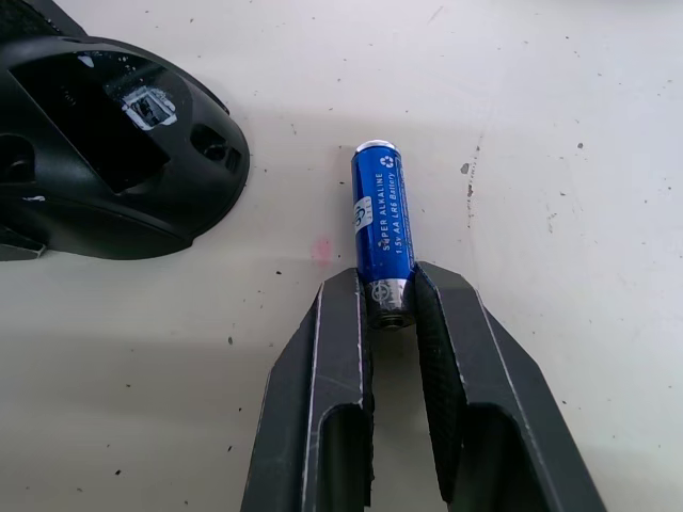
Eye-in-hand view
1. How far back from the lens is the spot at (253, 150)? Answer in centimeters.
approx. 12.3 centimeters
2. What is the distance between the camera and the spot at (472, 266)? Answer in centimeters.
approx. 10.5 centimeters
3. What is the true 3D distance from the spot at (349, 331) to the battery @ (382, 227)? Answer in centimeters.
approx. 3.4 centimeters
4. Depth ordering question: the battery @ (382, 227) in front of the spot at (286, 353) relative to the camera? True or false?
false
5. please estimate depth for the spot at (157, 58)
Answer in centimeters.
approx. 11.7 centimeters
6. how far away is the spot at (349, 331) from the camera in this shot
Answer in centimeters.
approx. 7.1 centimeters
